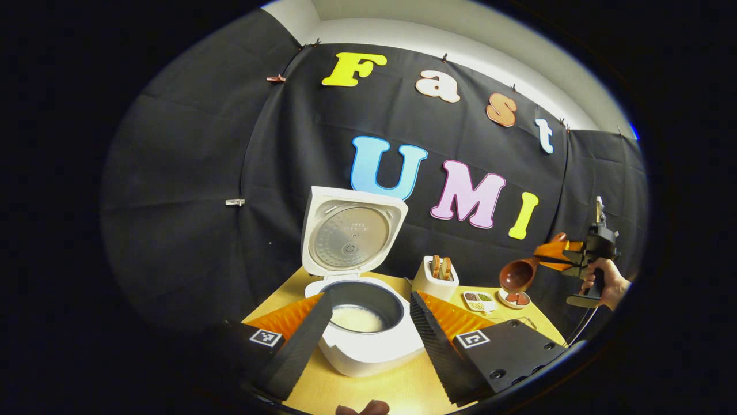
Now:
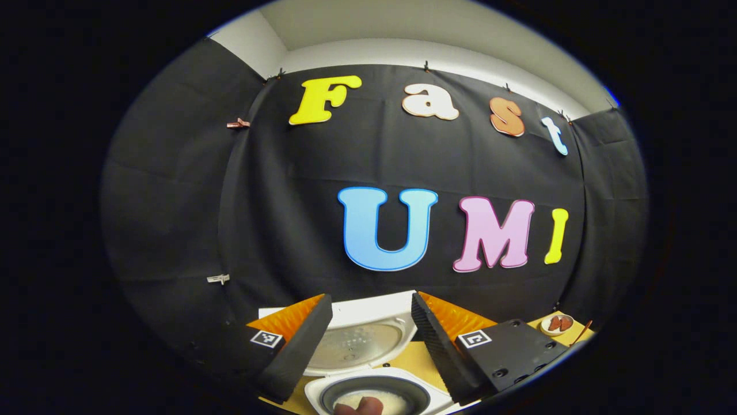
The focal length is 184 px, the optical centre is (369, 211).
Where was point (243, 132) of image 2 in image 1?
[279, 85]
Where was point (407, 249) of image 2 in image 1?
[398, 189]
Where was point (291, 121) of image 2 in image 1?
[324, 82]
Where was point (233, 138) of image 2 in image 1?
[270, 89]
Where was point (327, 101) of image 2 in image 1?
[356, 72]
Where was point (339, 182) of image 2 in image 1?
[355, 131]
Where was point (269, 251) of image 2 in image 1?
[287, 179]
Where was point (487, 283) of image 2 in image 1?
[457, 235]
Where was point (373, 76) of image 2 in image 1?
[397, 57]
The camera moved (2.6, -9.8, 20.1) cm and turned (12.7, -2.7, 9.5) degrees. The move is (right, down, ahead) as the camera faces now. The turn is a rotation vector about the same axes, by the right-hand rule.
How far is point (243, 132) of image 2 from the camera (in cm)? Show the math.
Same point in image 1: (279, 85)
Lens distortion: too large to triangulate
Depth by eye ~ 61.9 cm
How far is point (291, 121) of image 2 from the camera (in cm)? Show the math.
Same point in image 1: (324, 82)
Lens distortion: too large to triangulate
Depth by eye ~ 61.7 cm
